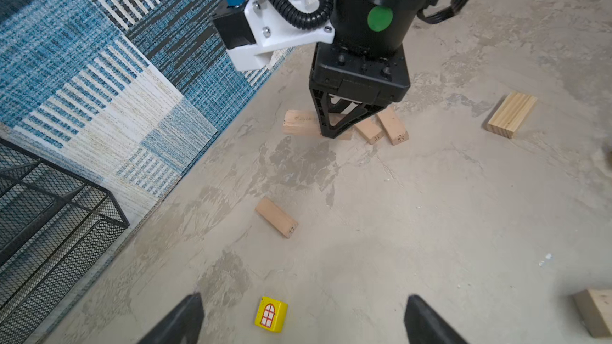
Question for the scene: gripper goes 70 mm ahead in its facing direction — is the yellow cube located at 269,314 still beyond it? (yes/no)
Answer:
Yes.
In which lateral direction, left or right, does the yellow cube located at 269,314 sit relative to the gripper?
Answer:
Left.
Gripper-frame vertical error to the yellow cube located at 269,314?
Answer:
205 mm down.
